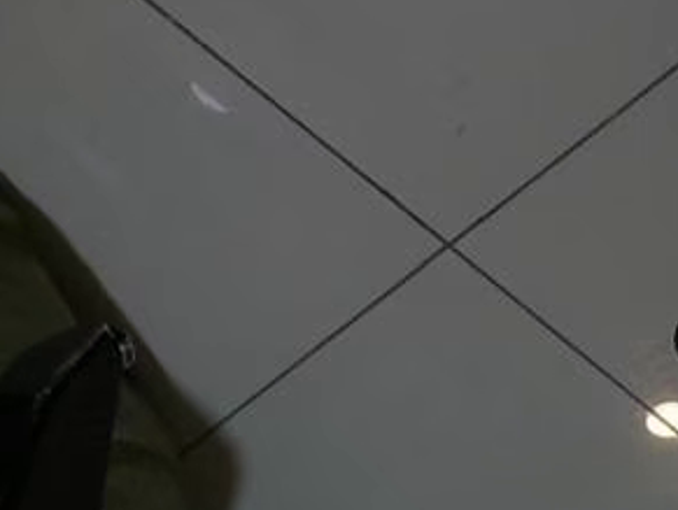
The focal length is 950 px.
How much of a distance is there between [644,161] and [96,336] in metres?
0.61

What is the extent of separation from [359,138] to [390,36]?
0.08 meters

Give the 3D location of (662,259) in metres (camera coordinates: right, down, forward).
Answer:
(0.244, 0.003, 0.709)

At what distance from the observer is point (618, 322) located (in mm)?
751

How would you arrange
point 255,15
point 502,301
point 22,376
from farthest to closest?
point 502,301, point 255,15, point 22,376

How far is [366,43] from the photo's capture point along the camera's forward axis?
0.62m

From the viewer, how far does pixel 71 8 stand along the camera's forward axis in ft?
2.01

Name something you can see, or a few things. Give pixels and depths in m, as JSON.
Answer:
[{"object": "tiled floor", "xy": [355, 17], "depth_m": 0.608}]

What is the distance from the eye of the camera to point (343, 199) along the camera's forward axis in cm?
69.6

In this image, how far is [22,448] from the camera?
3.15 inches

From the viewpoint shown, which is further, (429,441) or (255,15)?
(429,441)

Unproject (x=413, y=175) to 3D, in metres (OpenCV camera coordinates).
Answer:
(0.053, -0.058, 0.679)

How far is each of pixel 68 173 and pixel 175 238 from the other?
94 millimetres

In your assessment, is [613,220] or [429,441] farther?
[429,441]

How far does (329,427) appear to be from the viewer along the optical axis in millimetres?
840

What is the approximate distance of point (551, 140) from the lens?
654 mm

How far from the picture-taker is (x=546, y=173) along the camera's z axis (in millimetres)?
671

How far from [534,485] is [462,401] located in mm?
124
